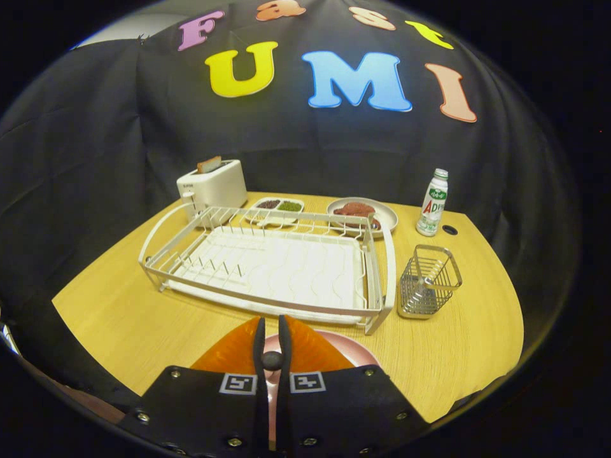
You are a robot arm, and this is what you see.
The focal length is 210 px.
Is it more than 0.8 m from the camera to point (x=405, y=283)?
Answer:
No
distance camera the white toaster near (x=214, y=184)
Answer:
0.495 m
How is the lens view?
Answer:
Wide fisheye with dark corners
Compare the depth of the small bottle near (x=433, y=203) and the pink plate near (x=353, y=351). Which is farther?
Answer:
The small bottle
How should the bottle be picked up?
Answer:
Grip it gently around the middle and keep it upright while lifting.
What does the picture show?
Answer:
A gripper faces a wooden table with kitchen items on it, in front of a black cloth backdrop with colorful letters.
